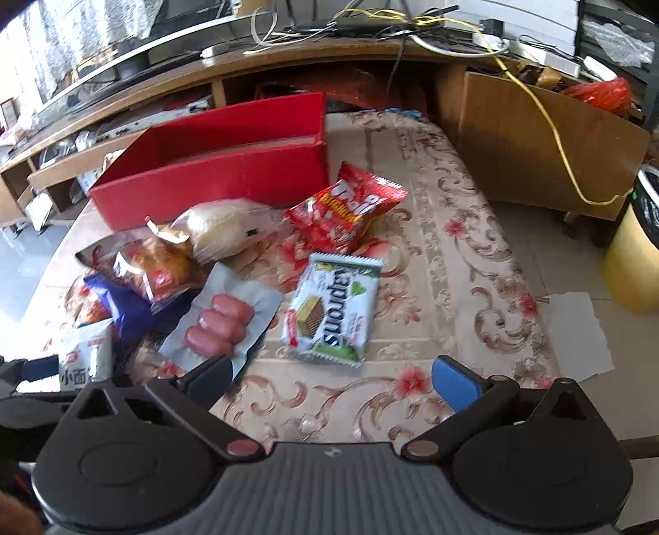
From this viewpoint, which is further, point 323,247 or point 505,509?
point 323,247

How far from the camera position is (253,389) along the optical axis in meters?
0.20

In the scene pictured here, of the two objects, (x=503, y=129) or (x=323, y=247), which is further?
(x=503, y=129)

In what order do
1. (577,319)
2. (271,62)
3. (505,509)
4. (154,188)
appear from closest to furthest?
1. (505,509)
2. (154,188)
3. (271,62)
4. (577,319)

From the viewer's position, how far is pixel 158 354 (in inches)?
8.48

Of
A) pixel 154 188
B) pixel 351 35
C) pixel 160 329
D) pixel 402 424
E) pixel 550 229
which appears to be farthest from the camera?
pixel 550 229

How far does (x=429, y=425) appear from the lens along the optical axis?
0.579ft

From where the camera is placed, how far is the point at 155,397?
7.2cm

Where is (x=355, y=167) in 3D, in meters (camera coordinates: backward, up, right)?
(-0.294, 0.120, 0.025)

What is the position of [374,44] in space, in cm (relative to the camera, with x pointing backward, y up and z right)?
(-34.9, 36.1, 6.4)

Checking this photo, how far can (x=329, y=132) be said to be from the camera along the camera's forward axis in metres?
0.41

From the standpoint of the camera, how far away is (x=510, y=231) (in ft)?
2.01

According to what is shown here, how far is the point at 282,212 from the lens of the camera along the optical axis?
0.31 meters

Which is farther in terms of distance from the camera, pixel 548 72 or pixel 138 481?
pixel 548 72

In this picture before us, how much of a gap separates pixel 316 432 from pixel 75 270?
346 mm

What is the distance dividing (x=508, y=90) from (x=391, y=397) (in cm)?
45.7

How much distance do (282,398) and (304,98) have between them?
38.5 cm

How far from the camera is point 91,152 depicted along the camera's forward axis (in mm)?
459

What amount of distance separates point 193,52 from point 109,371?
741 mm

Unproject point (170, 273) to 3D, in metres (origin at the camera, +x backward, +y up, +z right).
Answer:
(-0.220, 0.010, -0.127)

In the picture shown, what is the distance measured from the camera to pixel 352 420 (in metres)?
0.18

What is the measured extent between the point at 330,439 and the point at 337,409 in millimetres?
21
